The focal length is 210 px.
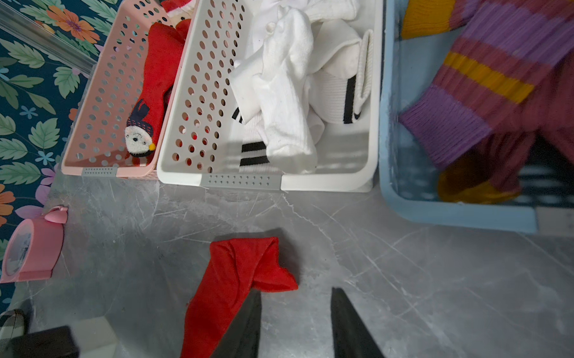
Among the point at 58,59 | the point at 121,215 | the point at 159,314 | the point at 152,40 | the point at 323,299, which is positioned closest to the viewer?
the point at 323,299

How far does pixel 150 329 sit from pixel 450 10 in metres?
0.47

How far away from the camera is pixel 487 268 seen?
161 mm

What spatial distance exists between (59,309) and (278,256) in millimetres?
429

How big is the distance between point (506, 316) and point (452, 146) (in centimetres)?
12.0

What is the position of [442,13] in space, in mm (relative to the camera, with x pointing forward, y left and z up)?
(189, -140, 139)

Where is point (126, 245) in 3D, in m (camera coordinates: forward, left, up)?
(0.343, 0.254, -0.099)

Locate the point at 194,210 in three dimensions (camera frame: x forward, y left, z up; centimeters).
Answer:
(30.1, 12.9, -4.1)

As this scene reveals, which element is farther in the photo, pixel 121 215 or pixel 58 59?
pixel 58 59

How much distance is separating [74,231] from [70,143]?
0.670 feet

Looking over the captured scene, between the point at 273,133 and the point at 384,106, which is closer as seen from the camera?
the point at 384,106

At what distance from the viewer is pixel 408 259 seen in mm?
183

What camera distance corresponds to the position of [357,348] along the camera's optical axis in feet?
0.20

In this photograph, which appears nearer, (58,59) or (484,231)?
(484,231)

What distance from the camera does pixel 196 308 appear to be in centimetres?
24.6

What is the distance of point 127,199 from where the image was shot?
0.37 metres

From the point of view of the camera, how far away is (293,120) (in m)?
0.18

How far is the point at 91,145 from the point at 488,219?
46.2cm

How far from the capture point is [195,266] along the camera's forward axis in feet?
0.91

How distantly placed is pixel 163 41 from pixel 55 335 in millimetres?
324

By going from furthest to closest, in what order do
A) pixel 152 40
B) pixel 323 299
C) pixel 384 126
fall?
1. pixel 152 40
2. pixel 323 299
3. pixel 384 126

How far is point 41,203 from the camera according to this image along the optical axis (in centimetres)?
53.8

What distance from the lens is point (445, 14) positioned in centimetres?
18.7
